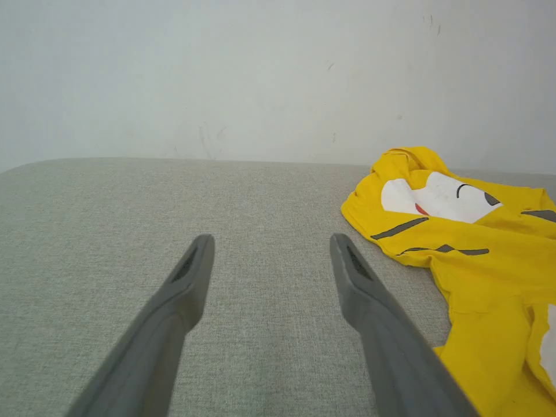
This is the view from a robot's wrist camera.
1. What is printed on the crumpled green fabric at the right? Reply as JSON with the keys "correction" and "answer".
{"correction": "The fabric is yellow, not green.", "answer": "White, black and red markings"}
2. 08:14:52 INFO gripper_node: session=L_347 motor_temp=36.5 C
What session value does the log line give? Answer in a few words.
L_347
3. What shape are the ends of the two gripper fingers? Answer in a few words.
Narrow and rounded
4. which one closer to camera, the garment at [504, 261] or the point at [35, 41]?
Comparing the garment at [504, 261] with the point at [35, 41], the nearer to the camera is the garment at [504, 261].
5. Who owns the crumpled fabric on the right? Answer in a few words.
Can't tell from the photo
